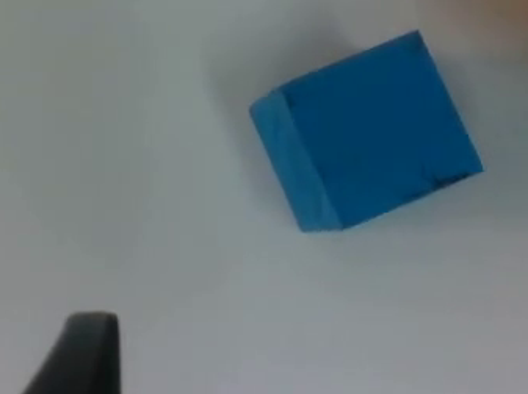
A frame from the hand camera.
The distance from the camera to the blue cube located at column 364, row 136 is 29.5 cm.
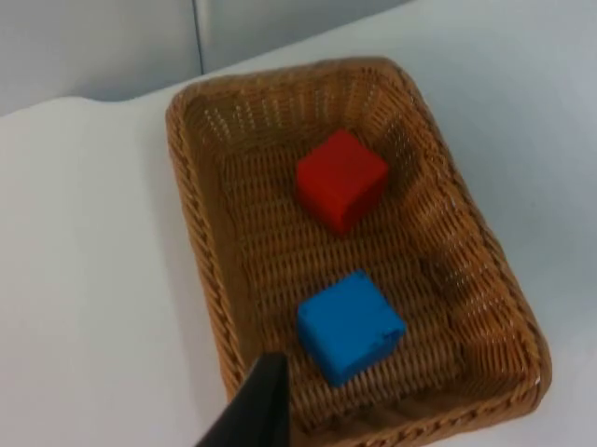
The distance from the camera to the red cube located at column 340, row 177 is 40.8 cm.
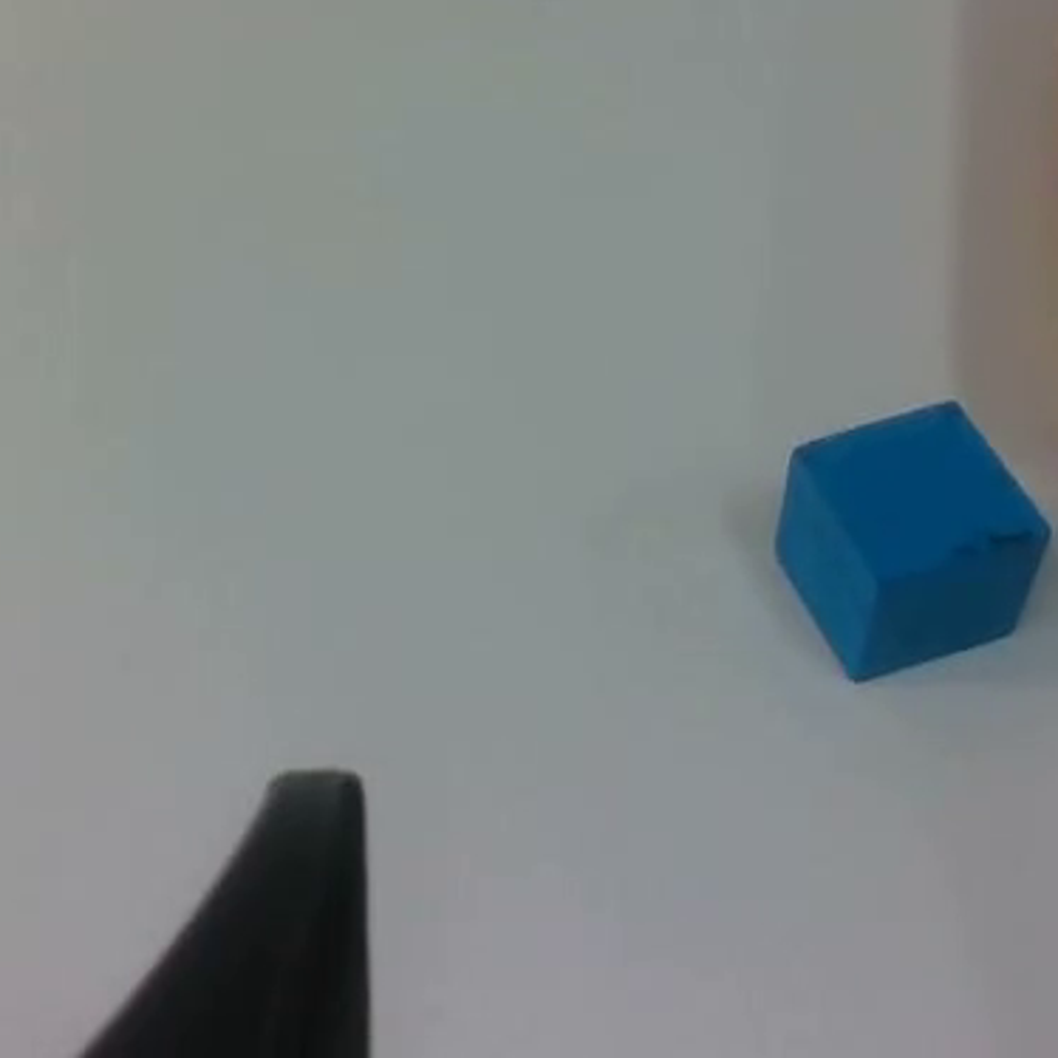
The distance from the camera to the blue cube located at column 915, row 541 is 44.9 cm.
